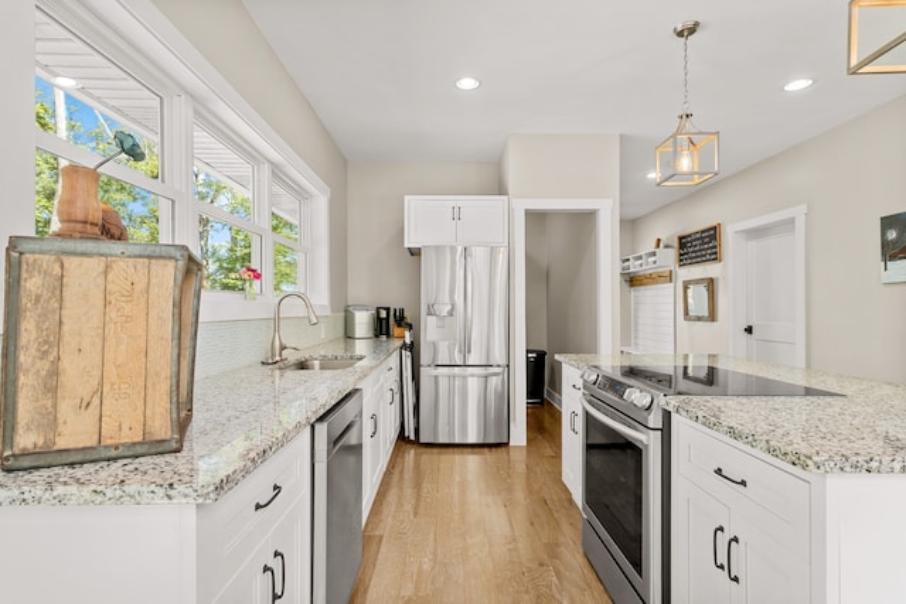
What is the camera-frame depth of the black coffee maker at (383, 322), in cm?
433.2
